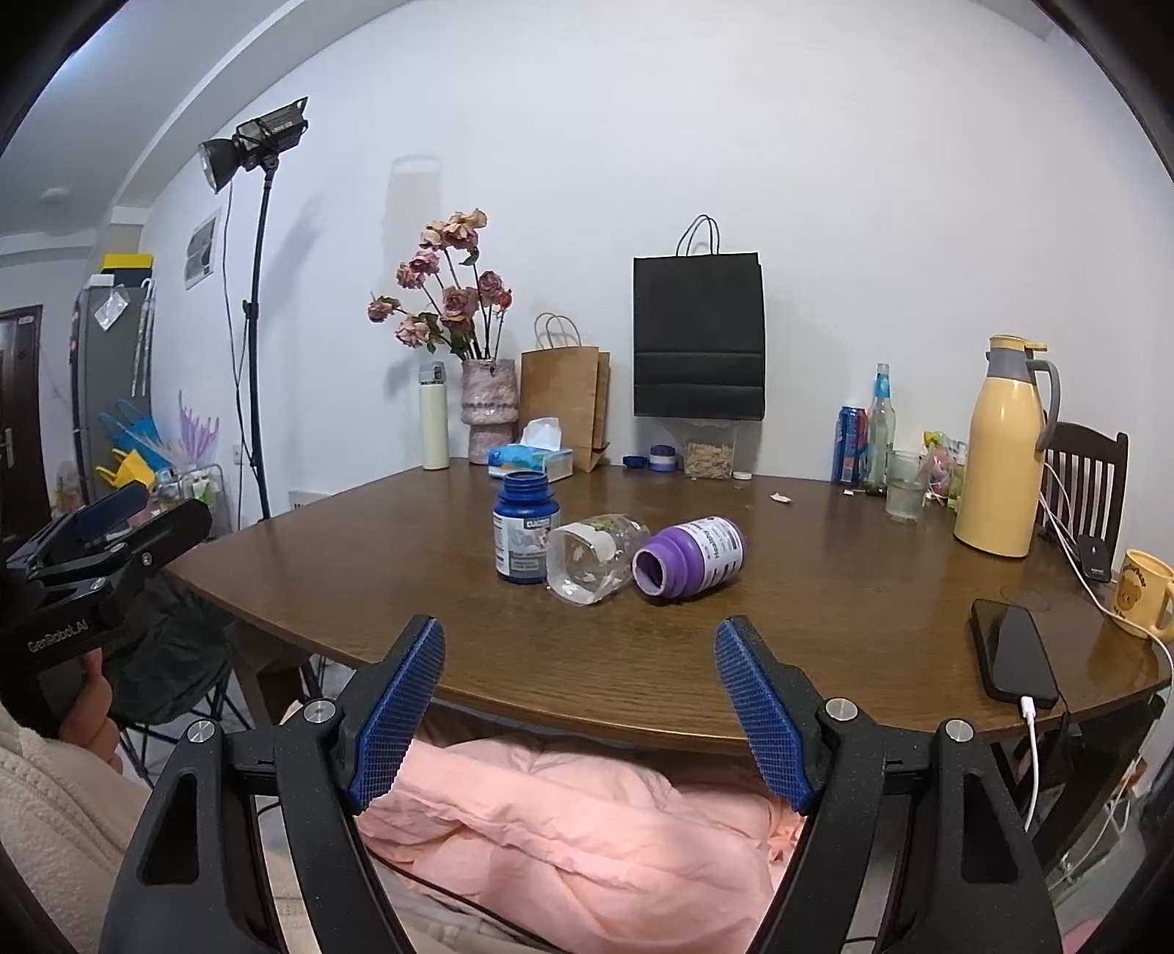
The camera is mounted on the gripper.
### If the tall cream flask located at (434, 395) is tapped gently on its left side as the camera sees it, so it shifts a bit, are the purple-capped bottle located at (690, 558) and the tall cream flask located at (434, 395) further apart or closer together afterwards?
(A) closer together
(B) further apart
A

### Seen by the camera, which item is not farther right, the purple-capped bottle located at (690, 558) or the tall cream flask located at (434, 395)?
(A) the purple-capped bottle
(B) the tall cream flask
B

